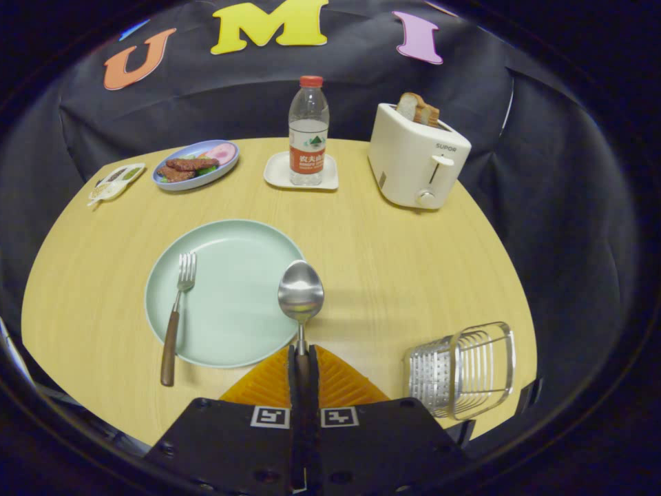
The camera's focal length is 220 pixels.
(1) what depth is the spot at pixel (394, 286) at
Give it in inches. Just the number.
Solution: 11.0
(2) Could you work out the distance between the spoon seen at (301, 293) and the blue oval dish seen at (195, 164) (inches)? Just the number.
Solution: 15.9
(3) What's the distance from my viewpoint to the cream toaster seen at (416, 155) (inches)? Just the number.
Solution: 11.3
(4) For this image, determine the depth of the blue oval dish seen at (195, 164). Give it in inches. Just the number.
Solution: 14.5
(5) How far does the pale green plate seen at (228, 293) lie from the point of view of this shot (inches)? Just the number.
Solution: 9.5
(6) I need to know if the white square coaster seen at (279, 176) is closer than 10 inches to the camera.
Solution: no
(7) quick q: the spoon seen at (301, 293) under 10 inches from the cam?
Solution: yes
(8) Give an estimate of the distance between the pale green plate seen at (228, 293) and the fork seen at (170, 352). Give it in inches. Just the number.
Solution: 4.4
